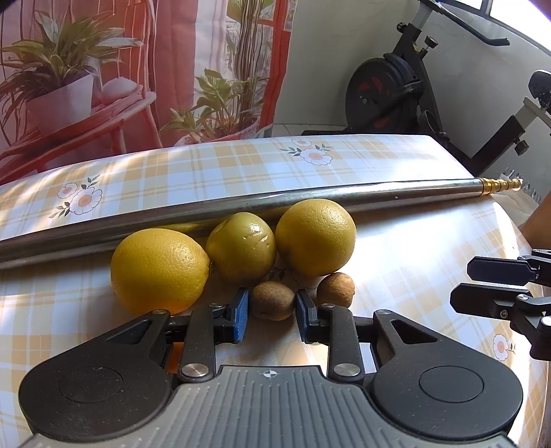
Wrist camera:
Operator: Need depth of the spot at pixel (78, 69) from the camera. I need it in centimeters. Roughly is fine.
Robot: 29 centimeters
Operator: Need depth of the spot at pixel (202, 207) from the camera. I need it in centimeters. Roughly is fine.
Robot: 19 centimeters
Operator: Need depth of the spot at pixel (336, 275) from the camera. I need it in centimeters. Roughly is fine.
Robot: 17 centimeters
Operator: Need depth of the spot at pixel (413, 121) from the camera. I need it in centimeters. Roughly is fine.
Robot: 83 centimeters
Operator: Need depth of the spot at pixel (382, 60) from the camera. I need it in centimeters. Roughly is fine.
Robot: 88 centimeters
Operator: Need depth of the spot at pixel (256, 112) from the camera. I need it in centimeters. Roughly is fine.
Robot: 79 centimeters
